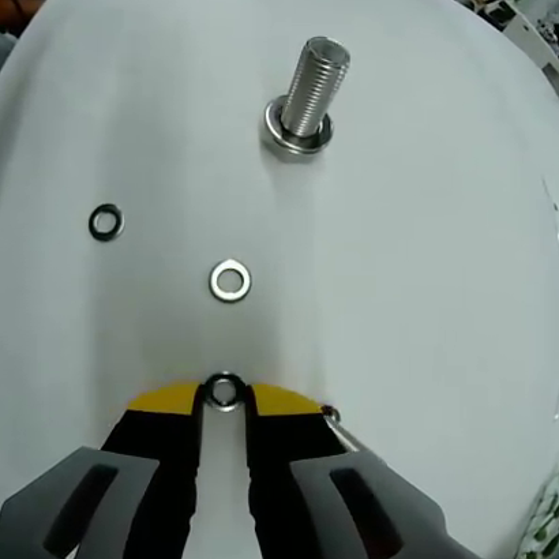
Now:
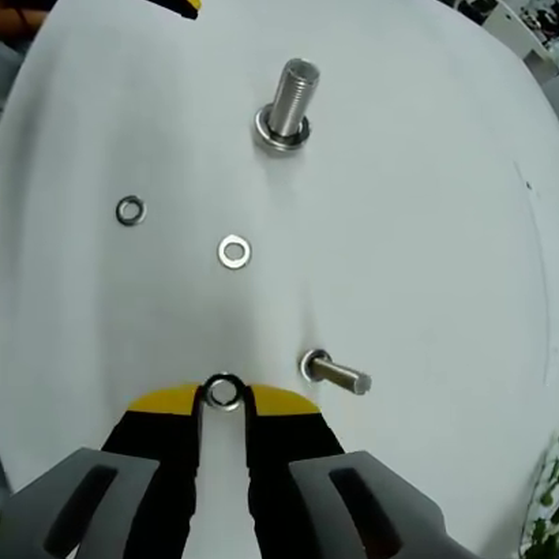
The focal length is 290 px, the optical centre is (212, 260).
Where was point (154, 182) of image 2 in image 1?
[139, 186]
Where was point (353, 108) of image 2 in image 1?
[378, 109]
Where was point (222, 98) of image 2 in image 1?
[227, 90]
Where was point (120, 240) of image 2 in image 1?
[95, 255]
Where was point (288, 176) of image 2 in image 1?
[302, 184]
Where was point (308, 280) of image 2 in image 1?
[320, 315]
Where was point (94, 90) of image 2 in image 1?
[82, 78]
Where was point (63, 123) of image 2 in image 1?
[44, 115]
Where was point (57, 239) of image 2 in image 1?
[27, 249]
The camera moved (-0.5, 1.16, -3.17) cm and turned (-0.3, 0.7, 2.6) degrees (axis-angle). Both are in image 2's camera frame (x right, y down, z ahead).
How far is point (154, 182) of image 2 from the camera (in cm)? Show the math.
Same point in image 1: (139, 186)
Lens distortion: small
Without the rotation = (139, 186) rotated by (0.3, -0.7, -2.6) degrees = (132, 188)
Disparity in x = 132 − 154 = -22 px
Pixels from centre = 132 − 212 = -80 px
Depth = (focal length × move right − pixels from centre × move ahead) ÷ disparity = (290 × (-0.5) − (-80) × (-3.17)) ÷ (-22) = (-145 − 253.6) ÷ (-22) = -398.6 ÷ (-22) = 18.1 cm
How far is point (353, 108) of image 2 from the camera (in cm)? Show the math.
Same point in image 1: (378, 109)
Lens distortion: too large to triangulate
Estimated depth ≈ 18.8 cm
